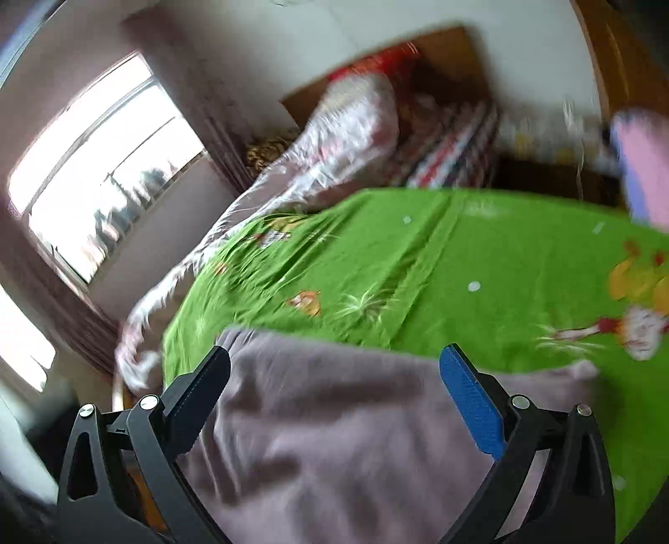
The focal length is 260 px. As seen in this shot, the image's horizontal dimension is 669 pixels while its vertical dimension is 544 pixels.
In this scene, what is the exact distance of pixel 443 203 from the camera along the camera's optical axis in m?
0.33

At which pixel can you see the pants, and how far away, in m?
[343, 439], 0.152 m

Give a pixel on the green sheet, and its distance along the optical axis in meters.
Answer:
(480, 260), 0.245 meters

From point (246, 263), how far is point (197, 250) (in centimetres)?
75.9

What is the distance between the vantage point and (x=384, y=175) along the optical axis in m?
0.86

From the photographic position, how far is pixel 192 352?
0.41 m

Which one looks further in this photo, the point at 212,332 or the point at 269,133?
the point at 269,133

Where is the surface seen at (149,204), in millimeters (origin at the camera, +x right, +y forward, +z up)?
(-1588, 1724, 634)

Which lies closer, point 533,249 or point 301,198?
point 533,249

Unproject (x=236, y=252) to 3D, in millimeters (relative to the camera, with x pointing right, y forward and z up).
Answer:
(-219, 541, 58)

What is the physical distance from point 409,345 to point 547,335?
129 mm

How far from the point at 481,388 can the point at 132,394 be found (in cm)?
109.5

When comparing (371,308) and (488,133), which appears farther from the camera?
(488,133)

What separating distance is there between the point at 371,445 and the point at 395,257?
22.2cm

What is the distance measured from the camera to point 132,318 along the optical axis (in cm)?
91.4

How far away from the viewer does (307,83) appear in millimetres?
1423

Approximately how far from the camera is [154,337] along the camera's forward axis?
0.76 m

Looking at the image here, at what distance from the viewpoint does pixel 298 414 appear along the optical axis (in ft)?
0.58

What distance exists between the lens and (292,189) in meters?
0.97
